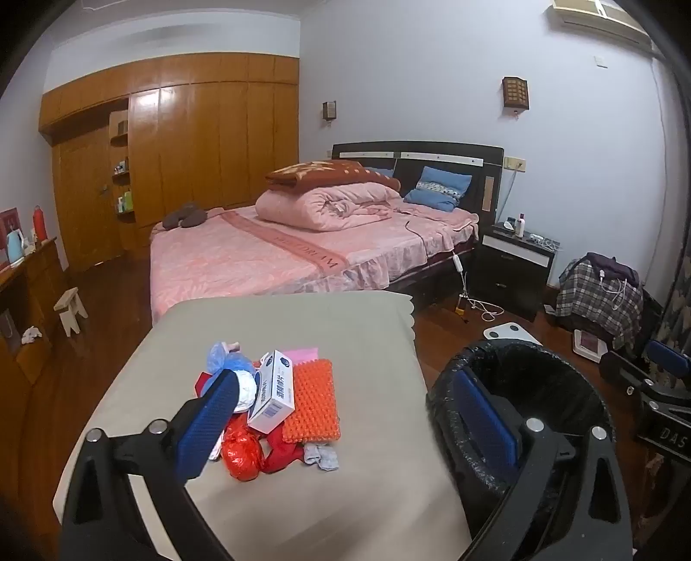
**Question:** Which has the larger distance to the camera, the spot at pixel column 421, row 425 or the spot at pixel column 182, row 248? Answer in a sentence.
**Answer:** The spot at pixel column 182, row 248 is further.

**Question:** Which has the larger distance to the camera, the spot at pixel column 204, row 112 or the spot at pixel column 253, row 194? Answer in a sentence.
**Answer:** The spot at pixel column 253, row 194 is further.

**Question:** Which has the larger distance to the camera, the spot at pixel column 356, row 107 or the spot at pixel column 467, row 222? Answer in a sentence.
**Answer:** The spot at pixel column 356, row 107 is further.

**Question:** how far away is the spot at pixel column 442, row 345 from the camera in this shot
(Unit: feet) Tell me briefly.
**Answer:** Looks like 4 feet.

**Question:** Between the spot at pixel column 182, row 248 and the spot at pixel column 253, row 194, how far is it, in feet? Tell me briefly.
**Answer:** Estimated: 8 feet.

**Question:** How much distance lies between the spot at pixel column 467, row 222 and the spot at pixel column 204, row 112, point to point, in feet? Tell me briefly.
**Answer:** About 10 feet, straight-line.

